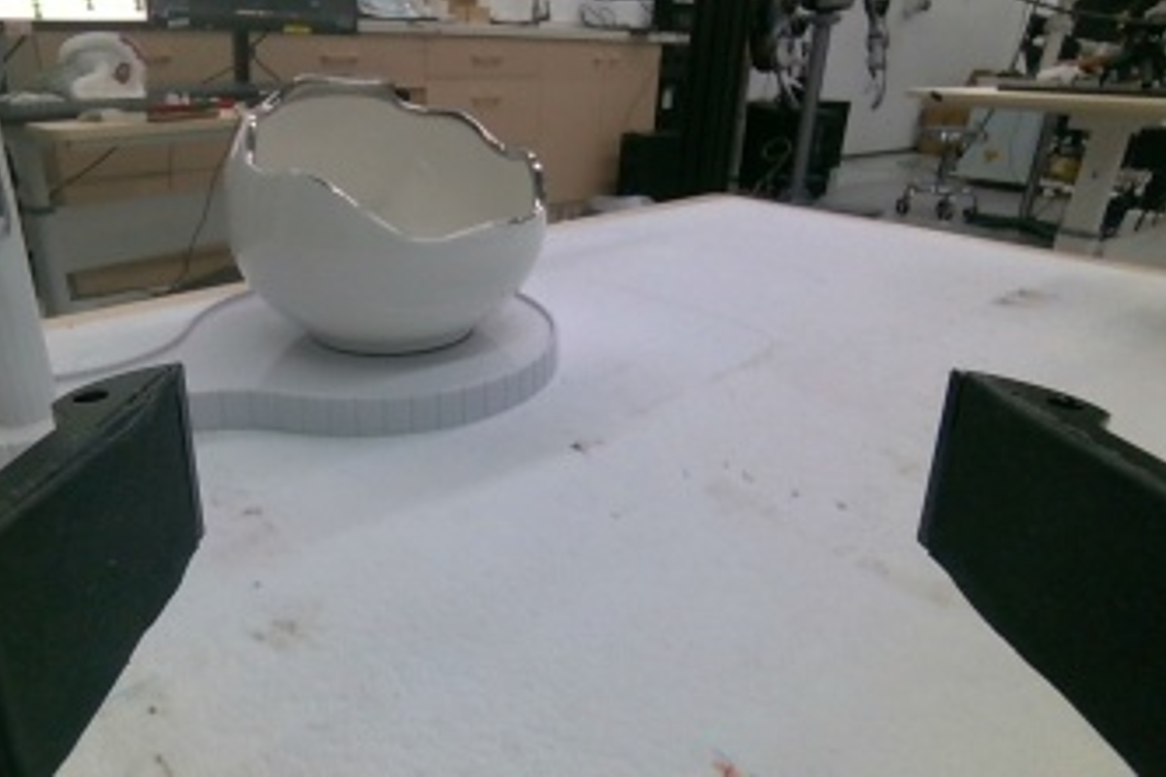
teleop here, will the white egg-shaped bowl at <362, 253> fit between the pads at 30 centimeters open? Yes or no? Yes.
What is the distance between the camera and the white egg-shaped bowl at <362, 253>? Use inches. 10.9 inches.
